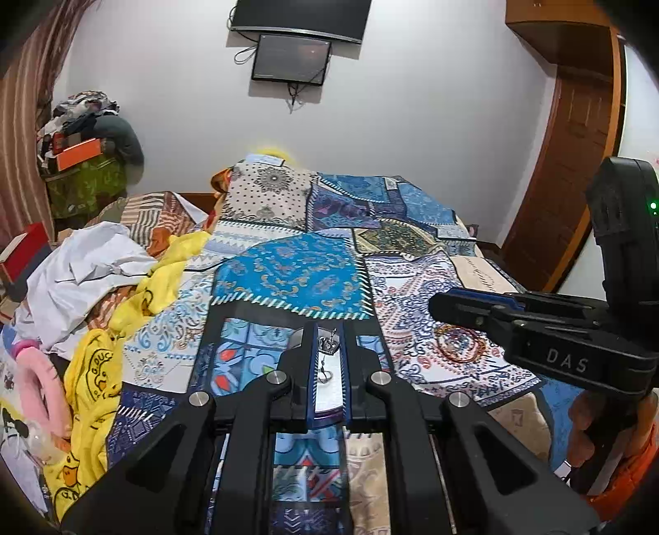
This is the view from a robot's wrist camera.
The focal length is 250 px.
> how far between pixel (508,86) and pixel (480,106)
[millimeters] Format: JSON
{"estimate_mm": 385}
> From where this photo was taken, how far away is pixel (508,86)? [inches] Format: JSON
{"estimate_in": 47.3}
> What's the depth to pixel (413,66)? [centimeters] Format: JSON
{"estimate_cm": 114.4}
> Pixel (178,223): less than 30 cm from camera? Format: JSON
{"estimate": false}
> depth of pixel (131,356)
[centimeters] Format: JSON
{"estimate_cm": 23.3}
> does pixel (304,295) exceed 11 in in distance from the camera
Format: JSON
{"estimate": true}
